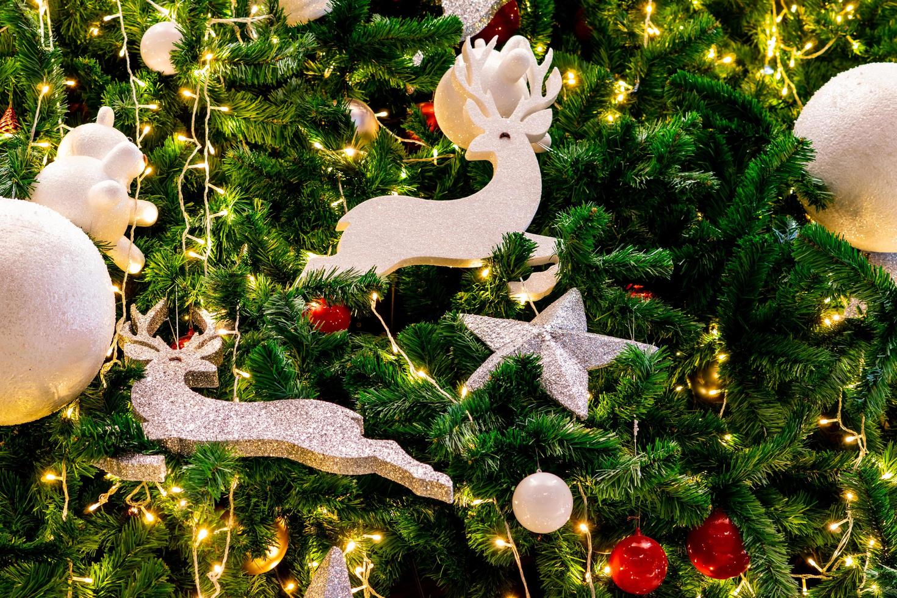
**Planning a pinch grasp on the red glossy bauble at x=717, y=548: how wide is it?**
About 0.08 m across.

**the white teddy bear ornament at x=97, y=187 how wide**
About 0.15 m, judging by the image.

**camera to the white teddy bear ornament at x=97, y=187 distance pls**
About 1.48 m.

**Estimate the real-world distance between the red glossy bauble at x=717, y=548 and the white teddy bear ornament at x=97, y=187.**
I get 0.93 m.

